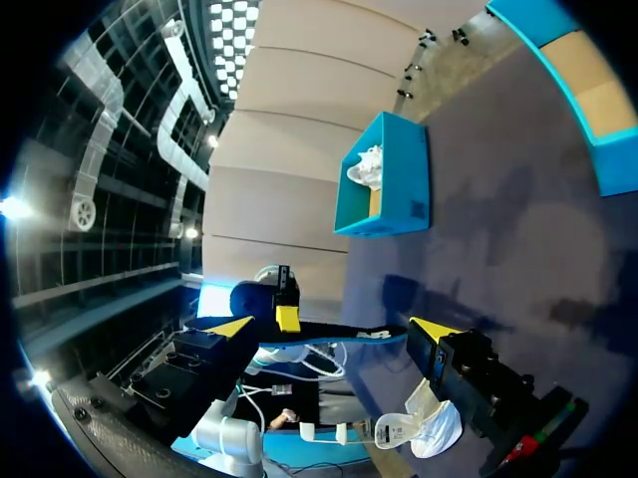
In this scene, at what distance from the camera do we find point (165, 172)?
12.365ft

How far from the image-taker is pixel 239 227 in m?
1.851

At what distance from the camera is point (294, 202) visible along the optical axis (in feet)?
6.222

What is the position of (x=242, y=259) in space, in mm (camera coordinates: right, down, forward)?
(-889, 141, 1931)

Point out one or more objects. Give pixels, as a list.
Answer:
- insole (249, 298)
- shoe (428, 424)

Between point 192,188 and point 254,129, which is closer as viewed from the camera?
point 254,129

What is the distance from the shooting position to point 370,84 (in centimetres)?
181.9

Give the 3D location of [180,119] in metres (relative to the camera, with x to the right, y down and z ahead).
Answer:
(-3.693, -3.042, 3.400)

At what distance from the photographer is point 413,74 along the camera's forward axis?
5.627 ft

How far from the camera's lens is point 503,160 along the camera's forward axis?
0.855 ft

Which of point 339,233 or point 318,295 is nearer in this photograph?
point 339,233

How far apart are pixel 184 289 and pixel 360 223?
6.335m

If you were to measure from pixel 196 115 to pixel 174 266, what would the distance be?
4303 mm

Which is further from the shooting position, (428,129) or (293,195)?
(293,195)

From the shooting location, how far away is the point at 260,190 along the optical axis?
1.795m

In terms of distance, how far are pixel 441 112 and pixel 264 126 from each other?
1.927m

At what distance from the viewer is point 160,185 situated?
3.682 metres

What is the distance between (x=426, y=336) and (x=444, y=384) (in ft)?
0.096
